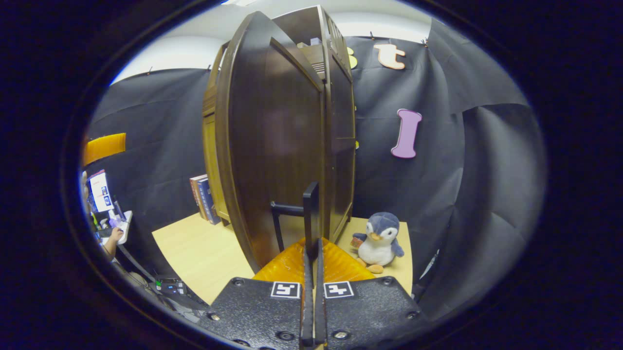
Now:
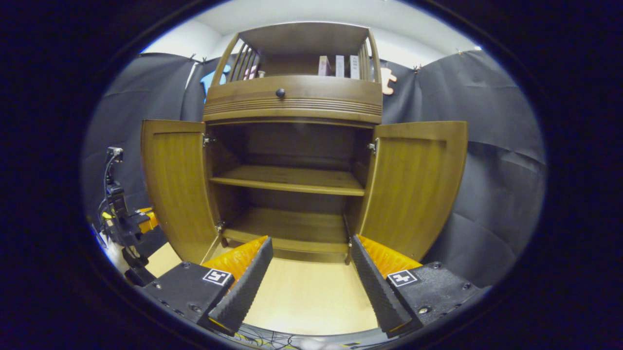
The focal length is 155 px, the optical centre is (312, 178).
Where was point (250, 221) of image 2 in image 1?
hidden
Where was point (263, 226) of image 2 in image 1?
hidden
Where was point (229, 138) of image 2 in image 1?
hidden
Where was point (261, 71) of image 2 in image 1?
hidden
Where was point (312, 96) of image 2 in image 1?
hidden
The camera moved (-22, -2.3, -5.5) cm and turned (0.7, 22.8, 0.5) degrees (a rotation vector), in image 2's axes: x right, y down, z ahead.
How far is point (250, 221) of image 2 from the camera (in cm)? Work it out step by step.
Same point in image 1: hidden, so can't triangulate
Estimated depth ≈ 63.5 cm
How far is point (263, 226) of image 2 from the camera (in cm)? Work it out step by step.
Same point in image 1: hidden, so can't triangulate
Estimated depth ≈ 61.7 cm
